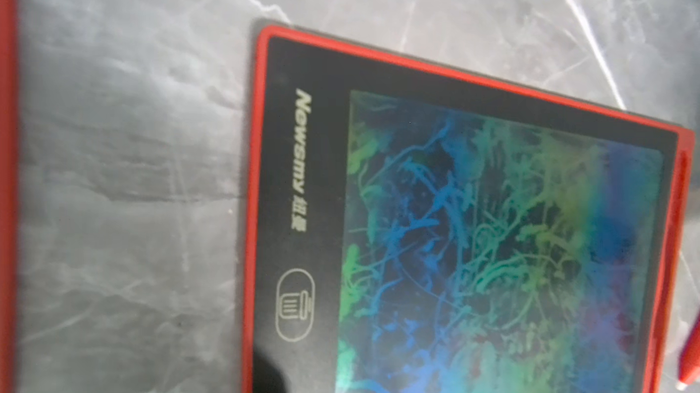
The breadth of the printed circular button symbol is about 1.2 centimeters.
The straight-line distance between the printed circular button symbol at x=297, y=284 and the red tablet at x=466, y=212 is 6.8 centimeters.
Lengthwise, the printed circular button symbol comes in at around 2.1 centimeters.
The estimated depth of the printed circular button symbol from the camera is 10.1 centimeters.
